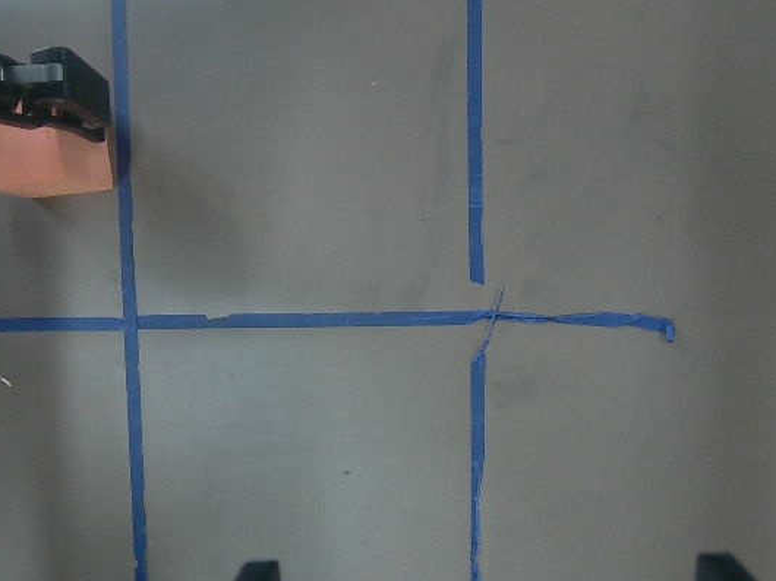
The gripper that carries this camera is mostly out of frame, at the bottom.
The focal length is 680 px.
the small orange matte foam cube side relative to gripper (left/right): left
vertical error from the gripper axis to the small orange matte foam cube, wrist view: 13.2 cm up
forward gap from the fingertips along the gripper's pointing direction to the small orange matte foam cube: 26.4 cm
